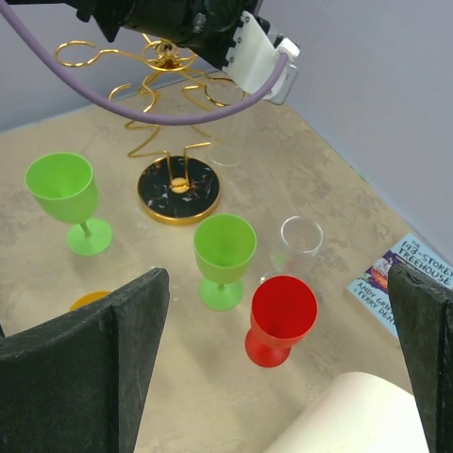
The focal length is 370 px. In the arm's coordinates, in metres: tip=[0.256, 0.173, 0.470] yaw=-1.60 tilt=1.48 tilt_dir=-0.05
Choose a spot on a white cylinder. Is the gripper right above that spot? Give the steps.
White cylinder: at (363, 414)
Where the gripper would land: (221, 417)
Error right in the image ≈ 0.126 m
Error up in the image ≈ -0.021 m
Image right, in the arm's axes = (cos(yaw), sin(yaw)) = (cos(-1.60), sin(-1.60)) = (-0.029, -1.000)
Image up, in the arm's axes = (-sin(yaw), cos(yaw)) = (1.000, -0.029)
Move = error right × image right + error up × image up = 0.126 × (-0.029, -1.000) + (-0.021) × (1.000, -0.029) = (-0.025, -0.125) m
New position = tip + move = (0.256, 0.173) + (-0.025, -0.125) = (0.231, 0.048) m
Distance to move = √((-0.025)² + (-0.125)²) = 0.127 m
Lined up (within 0.02 m)? 0.127 ≥ 0.02, so no
